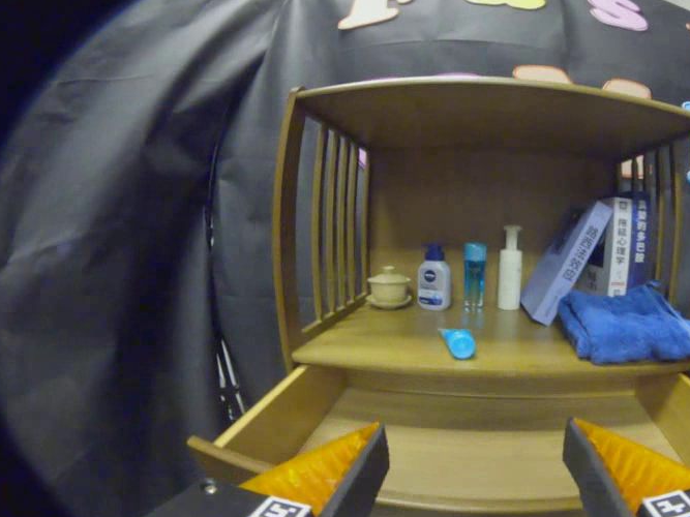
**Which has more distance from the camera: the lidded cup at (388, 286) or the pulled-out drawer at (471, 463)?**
the lidded cup

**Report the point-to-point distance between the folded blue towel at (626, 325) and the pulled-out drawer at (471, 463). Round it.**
about 28 centimetres

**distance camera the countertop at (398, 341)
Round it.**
about 46 centimetres

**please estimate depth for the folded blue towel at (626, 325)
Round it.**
about 28 centimetres

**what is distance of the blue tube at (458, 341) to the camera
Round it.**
about 38 centimetres

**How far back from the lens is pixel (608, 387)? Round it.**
about 38 centimetres

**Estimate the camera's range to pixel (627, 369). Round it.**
about 27 centimetres

